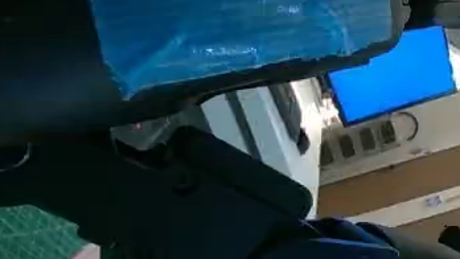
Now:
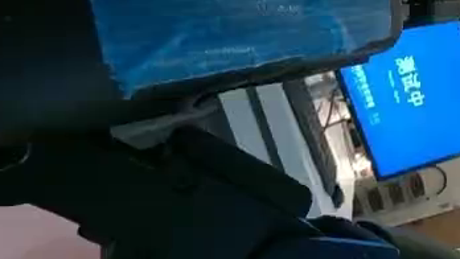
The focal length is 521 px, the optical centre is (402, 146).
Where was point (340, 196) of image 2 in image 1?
[306, 142]
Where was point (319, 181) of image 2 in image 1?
[283, 130]
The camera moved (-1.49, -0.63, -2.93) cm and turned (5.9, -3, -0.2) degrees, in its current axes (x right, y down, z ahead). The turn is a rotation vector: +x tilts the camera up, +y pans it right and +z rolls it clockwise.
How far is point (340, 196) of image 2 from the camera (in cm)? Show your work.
Match in image 1: (306, 142)
Lens distortion: small
With the camera's turn undone = (306, 142) rotated by (-5.9, 3, 0.2) degrees = (334, 195)
Parallax in x = 334 - 340 = -6 px, too small to triangulate
Depth ≈ 144.5 cm
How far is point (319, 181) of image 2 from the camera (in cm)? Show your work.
Match in image 1: (283, 130)
Lens distortion: small
With the camera's turn undone = (283, 130) rotated by (-5.9, 3, 0.2) degrees = (311, 183)
Parallax in x = 311 - 319 = -8 px, too small to triangulate
Depth ≈ 129.6 cm
